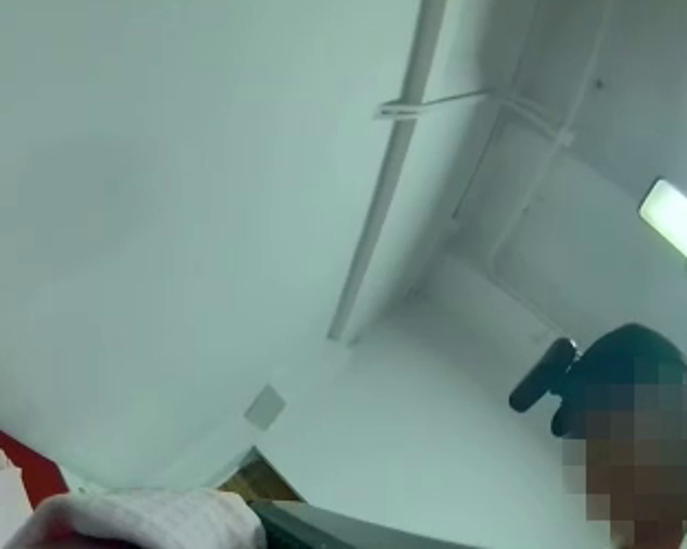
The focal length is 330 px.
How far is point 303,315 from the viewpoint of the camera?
1.42 meters

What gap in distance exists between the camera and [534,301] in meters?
2.11

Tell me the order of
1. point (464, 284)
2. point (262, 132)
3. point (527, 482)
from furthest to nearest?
point (464, 284)
point (527, 482)
point (262, 132)

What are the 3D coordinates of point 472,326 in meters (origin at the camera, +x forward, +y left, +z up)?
(2.445, -0.941, -0.345)

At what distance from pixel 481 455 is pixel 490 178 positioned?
158.0 centimetres

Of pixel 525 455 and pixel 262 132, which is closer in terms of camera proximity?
pixel 262 132

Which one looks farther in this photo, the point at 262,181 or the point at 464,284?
the point at 464,284

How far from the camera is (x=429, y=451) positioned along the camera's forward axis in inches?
68.19

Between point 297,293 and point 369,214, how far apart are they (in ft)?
1.40

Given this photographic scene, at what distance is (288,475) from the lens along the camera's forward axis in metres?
1.42

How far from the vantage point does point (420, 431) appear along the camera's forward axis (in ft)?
5.92

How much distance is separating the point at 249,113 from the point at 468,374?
6.914ft

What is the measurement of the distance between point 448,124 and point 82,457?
174.8 centimetres

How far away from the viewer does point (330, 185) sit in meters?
1.01

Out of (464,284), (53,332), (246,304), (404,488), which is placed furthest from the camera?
(464,284)

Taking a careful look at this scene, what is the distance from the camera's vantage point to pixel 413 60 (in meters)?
0.98

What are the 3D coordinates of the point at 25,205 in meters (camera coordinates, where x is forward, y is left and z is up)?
(0.326, 0.422, 0.122)

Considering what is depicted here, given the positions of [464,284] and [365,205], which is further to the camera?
[464,284]

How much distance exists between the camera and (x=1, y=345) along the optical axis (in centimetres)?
35.3

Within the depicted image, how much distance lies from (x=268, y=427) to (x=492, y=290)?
1679mm

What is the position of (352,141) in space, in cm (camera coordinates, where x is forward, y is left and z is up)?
(97.5, -3.6, 38.1)

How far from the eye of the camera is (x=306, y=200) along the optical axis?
0.95m

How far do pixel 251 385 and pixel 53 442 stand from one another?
3.032 feet
